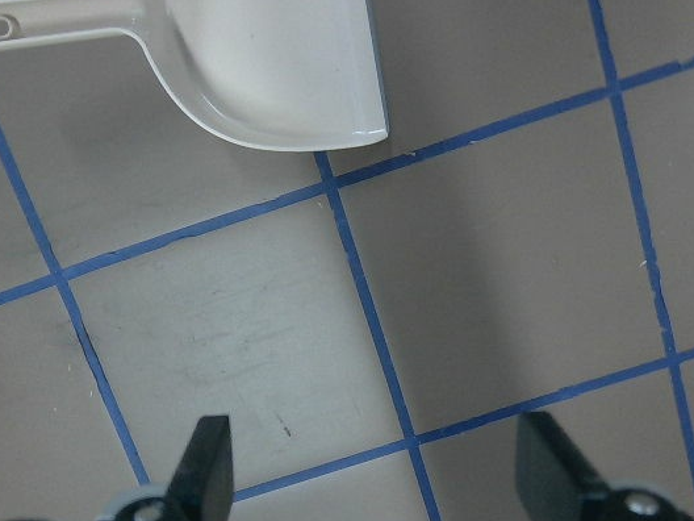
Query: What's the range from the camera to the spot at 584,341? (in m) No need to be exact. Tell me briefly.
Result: Approximately 0.53 m.
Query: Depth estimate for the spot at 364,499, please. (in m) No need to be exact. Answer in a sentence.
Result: It's about 0.55 m away.
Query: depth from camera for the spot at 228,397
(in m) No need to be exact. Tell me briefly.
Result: Around 0.53 m.
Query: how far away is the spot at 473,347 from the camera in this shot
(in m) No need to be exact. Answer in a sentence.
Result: The camera is 0.53 m from the spot at 473,347.
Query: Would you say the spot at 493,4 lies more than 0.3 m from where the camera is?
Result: yes
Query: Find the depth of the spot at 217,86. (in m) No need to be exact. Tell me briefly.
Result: Approximately 0.49 m.
